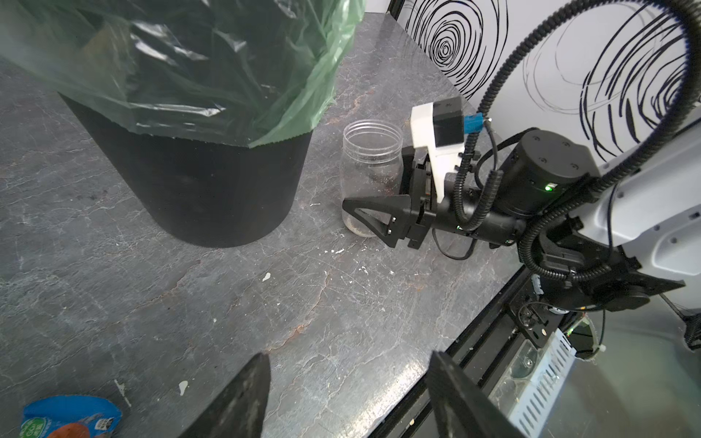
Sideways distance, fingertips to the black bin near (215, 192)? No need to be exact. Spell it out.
left: ten centimetres
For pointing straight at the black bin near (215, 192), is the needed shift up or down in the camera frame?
up
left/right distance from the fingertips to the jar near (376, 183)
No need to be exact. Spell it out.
right: three centimetres
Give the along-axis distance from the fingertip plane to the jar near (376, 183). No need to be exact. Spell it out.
twenty-three centimetres
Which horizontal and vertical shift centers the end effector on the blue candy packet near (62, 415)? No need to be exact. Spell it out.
left: twenty-one centimetres, then down: twelve centimetres
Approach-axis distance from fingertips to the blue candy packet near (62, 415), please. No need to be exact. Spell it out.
four centimetres
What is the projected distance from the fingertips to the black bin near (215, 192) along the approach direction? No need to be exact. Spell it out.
twelve centimetres
